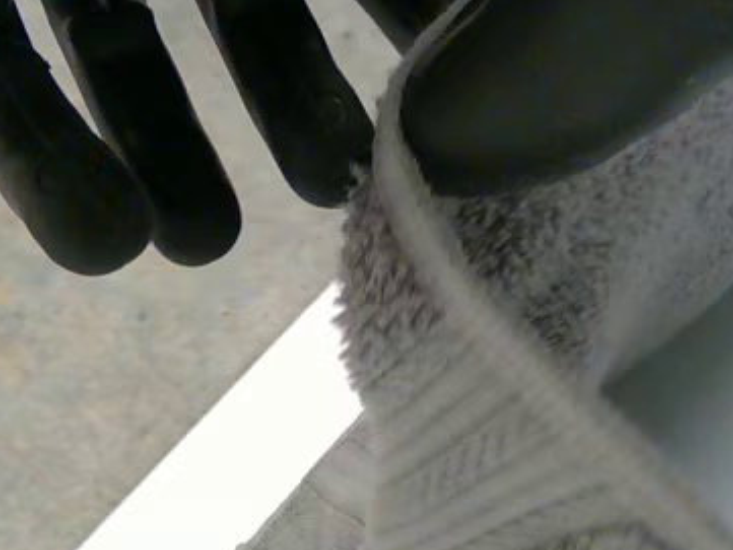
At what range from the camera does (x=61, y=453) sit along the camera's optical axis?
25.07 inches

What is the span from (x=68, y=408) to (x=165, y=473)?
9.6 centimetres

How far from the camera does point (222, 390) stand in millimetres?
690

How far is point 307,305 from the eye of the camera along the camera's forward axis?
720mm

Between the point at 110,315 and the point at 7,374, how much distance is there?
0.093 metres

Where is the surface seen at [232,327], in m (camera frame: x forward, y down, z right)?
(0.693, 0.046, -0.118)

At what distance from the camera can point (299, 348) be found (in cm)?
66.1

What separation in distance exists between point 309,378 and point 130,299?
6.80 inches

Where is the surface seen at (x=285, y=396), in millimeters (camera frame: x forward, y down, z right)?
(605, 93, -62)

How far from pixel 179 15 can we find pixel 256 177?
5.91 inches

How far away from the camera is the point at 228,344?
69.2cm

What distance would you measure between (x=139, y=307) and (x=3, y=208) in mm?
133

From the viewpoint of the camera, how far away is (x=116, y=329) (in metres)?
0.651

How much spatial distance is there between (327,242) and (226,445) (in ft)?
0.700

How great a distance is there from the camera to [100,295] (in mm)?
644

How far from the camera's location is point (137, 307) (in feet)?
2.156

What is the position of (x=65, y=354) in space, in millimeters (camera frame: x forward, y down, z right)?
(635, 65, -245)

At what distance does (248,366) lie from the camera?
69.9 cm
